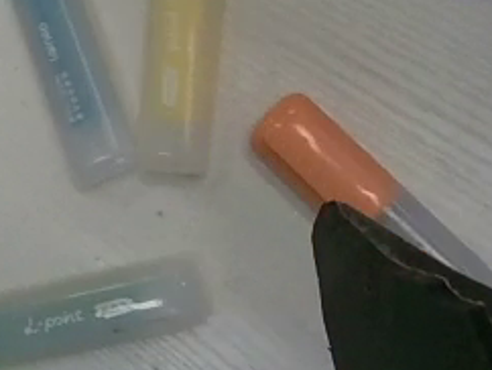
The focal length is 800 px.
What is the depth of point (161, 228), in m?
0.266
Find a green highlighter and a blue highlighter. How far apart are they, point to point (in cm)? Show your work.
Green highlighter: pixel (43, 324), depth ≈ 26.7 cm
Blue highlighter: pixel (53, 19), depth ≈ 26.8 cm
Difference in the image plane ≈ 10.2 cm
Depth difference = 26.8 - 26.7 = 0.1 cm
Distance = √(difference in the image plane² + depth difference²) = √(10.2² + 0.1²) = 10.2 cm
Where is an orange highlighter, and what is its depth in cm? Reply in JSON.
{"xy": [338, 165], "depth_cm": 23.6}
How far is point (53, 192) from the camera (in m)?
0.278
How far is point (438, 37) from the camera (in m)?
0.247
